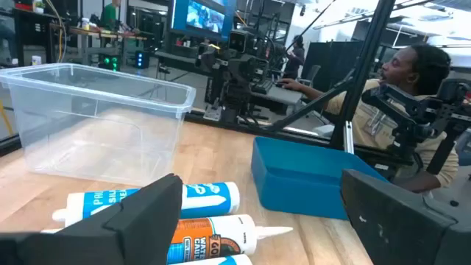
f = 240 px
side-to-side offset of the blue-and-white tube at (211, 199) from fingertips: Left: 4.7 cm
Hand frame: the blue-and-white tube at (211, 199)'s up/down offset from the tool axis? Down: 14.2 cm
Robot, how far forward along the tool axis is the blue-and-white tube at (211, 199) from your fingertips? 18.5 cm
